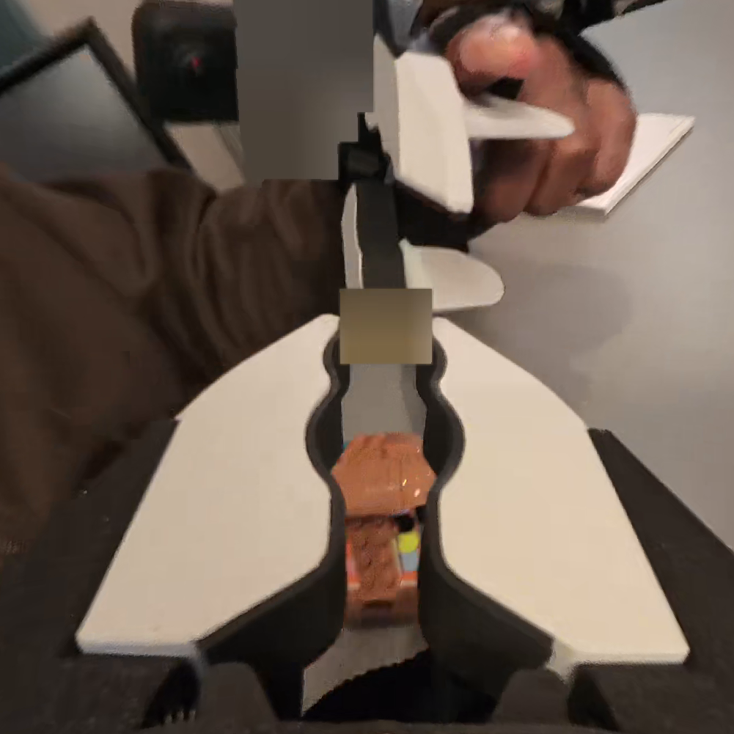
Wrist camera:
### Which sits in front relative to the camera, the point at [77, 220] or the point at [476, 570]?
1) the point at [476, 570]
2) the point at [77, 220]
1) the point at [476, 570]

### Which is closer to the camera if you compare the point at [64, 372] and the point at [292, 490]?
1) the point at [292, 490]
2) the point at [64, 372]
1) the point at [292, 490]

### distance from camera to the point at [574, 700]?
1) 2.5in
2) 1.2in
1) 2.5in

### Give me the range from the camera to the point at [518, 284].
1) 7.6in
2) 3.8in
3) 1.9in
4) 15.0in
4) 15.0in

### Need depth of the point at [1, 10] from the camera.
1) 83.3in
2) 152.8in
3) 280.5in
1) 83.3in

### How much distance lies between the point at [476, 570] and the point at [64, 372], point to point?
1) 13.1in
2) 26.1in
1) 13.1in

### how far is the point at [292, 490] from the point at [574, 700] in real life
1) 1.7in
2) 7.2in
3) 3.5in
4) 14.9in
1) 1.7in

